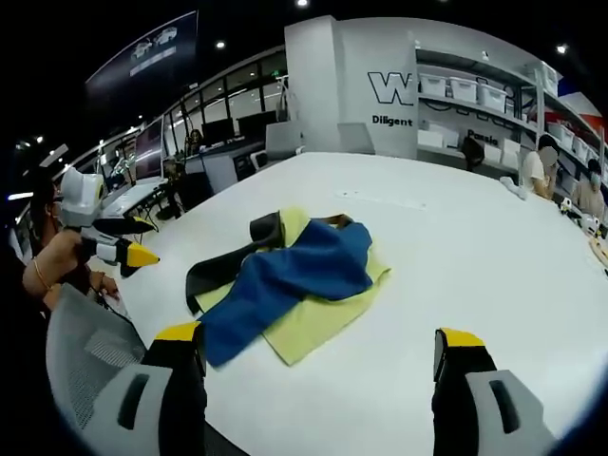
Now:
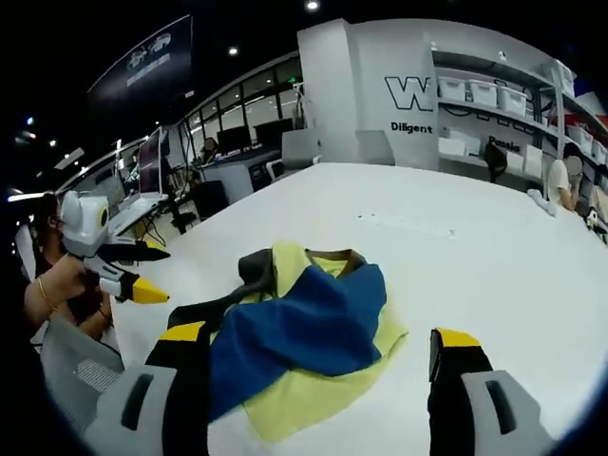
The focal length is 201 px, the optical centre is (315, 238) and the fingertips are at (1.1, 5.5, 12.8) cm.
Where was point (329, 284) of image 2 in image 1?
[330, 231]
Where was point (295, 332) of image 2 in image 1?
[305, 268]
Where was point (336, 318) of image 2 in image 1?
[336, 254]
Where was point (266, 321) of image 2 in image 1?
[280, 262]
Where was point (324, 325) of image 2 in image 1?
[327, 260]
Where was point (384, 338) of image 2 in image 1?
[372, 270]
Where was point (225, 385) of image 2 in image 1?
[247, 317]
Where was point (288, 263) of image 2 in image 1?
[293, 221]
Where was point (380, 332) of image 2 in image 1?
[369, 265]
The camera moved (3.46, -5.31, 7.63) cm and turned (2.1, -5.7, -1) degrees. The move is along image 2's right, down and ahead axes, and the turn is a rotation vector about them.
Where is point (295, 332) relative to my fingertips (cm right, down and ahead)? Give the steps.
Same point in image 1: (305, 268)
Lens distortion: too large to triangulate
Estimated depth ≈ 21.4 cm
Right of the camera ≈ -2.2 cm
Down from the camera ≈ 10.9 cm
From the fingertips = (right, down, depth) − fingertips = (-2.2, 10.9, 21.4) − (1.1, 5.5, 12.8) = (-3.3, 5.4, 8.6) cm
Between the fingers? no
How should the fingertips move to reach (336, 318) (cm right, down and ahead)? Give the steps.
Same point in image 1: (336, 254)
Lens distortion: too large to triangulate
Estimated depth ≈ 19.8 cm
Right of the camera ≈ 2.3 cm
Down from the camera ≈ 8.4 cm
From the fingertips = (right, down, depth) − fingertips = (2.3, 8.4, 19.8) − (1.1, 5.5, 12.8) = (1.2, 2.9, 7.0) cm
Between the fingers? no
